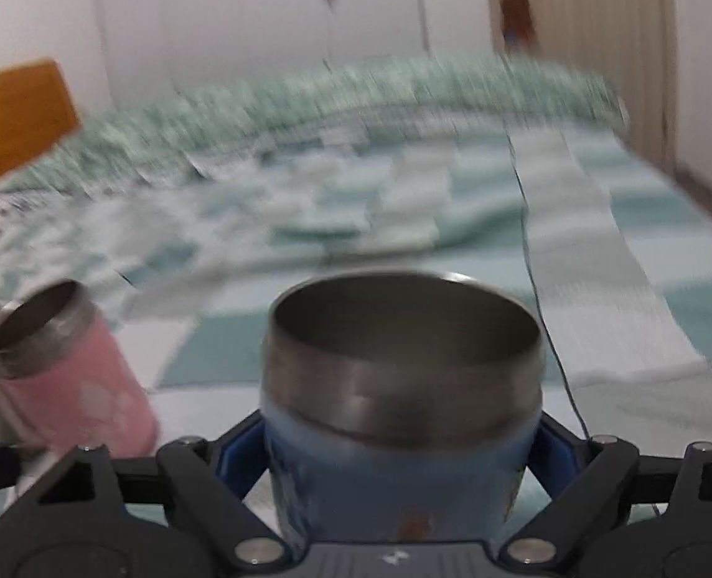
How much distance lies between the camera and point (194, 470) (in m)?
0.08

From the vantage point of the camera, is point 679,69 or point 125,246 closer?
point 125,246

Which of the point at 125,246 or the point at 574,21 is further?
the point at 574,21

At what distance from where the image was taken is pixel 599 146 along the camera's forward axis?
667 millimetres

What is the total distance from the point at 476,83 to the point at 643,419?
2.862 ft

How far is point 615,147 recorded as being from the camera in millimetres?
650

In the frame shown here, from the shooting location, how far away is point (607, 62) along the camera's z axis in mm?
1731

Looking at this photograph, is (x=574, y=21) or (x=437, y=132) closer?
(x=437, y=132)

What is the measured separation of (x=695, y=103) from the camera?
1.60 meters

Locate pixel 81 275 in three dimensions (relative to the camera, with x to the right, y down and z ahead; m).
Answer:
(-0.398, -0.022, 0.585)

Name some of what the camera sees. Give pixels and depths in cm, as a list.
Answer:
- pink cup (80, 372): 22.5 cm

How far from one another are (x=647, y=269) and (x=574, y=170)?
0.29 meters

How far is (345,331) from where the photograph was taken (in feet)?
0.44

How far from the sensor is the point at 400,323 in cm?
13.5

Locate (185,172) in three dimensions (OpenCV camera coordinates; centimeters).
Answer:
(-38.7, -26.2, 97.7)

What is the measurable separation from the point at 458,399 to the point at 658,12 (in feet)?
7.86

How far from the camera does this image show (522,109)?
2.875ft

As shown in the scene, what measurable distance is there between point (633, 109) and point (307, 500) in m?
2.34
